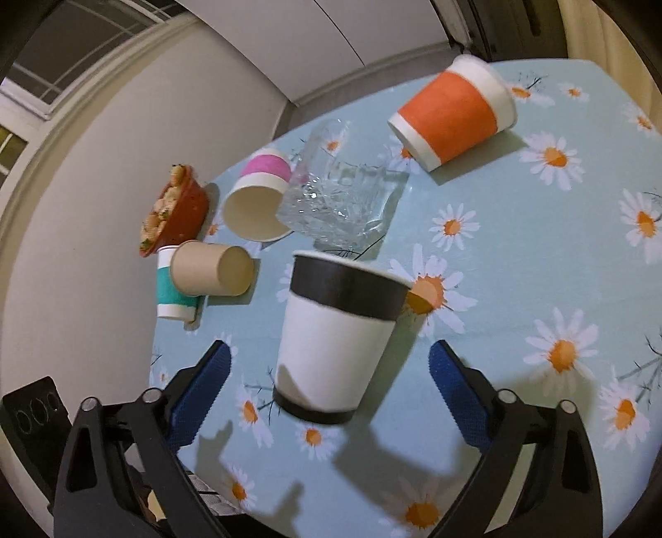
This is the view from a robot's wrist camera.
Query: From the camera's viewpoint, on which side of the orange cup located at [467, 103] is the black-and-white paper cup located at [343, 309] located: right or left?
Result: left
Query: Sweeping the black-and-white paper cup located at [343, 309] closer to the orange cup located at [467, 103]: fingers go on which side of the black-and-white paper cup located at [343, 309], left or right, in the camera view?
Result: left
